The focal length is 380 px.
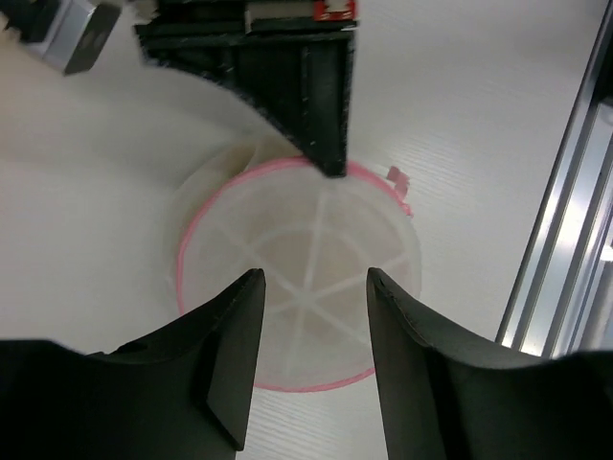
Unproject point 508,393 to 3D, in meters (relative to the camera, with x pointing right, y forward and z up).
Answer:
(0.024, 0.045, -0.020)

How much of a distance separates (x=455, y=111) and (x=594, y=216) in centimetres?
16.3

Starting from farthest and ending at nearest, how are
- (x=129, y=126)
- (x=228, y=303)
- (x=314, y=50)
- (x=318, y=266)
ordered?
(x=129, y=126) → (x=318, y=266) → (x=314, y=50) → (x=228, y=303)

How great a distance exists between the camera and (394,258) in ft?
0.76

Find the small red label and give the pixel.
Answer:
(336, 10)

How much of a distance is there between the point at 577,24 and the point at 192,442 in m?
0.46

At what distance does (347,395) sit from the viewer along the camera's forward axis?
0.32 meters

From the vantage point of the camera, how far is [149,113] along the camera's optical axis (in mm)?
308

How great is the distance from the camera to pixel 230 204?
0.23 meters

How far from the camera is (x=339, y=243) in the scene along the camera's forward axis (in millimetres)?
226

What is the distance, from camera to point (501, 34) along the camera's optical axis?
34.2cm

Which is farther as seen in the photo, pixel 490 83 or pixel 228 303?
pixel 490 83

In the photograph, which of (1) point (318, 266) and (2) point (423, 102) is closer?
(1) point (318, 266)

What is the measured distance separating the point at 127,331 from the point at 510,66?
40.8 centimetres

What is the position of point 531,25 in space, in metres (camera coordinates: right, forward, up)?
(0.205, 0.345, 0.191)

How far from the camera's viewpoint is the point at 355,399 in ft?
1.04

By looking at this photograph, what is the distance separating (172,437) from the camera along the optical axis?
0.06 meters

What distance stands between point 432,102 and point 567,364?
1.099ft
